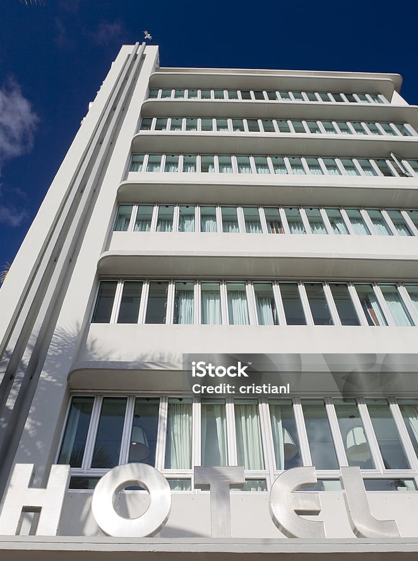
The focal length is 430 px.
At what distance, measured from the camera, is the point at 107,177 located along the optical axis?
52.0 ft

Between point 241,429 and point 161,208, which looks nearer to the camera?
point 241,429

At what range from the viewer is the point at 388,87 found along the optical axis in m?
23.6

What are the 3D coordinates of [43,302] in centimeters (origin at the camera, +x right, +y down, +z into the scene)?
(-424, 56, 1097)

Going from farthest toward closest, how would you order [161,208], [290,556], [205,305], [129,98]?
[129,98] > [161,208] > [205,305] > [290,556]

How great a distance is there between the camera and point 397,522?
8180 millimetres

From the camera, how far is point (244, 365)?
10405 millimetres

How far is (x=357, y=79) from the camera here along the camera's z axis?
23.5m

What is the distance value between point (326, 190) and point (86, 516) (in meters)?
12.7

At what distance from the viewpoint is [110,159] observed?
16.9 metres

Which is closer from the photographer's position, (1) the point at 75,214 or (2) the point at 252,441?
(2) the point at 252,441

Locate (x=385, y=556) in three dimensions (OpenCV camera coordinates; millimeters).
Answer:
(2313, 3622, 5775)

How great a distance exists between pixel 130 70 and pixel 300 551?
77.8 ft

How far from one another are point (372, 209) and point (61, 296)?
1155cm

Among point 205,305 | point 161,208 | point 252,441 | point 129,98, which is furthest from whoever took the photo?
point 129,98

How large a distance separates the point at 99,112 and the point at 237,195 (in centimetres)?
798

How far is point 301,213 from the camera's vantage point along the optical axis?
51.7 ft

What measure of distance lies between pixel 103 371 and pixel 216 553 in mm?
5010

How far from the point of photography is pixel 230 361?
10445mm

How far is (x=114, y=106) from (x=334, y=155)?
33.5ft

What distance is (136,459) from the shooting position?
9.01 m

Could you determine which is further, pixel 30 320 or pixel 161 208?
pixel 161 208

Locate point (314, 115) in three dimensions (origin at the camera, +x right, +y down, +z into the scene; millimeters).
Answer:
(5207, -8211, 21218)
